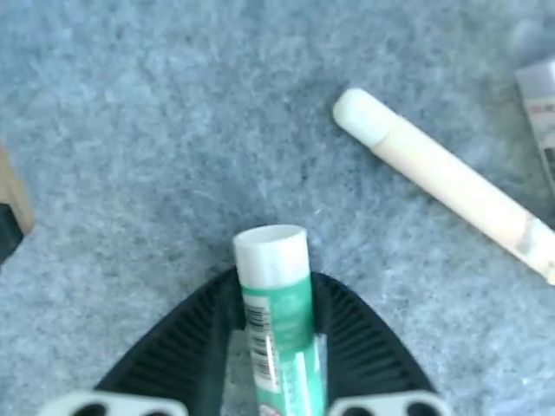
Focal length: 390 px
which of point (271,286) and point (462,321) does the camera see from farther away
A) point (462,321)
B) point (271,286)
A
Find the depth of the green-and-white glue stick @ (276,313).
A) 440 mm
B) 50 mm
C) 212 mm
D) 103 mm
D
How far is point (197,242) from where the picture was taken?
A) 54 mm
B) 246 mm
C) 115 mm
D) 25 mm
C
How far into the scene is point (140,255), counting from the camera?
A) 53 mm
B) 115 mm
B
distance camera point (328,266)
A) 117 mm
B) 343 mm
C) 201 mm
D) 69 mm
A
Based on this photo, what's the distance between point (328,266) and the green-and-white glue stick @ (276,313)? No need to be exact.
23 mm.
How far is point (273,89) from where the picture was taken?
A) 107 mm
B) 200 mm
A
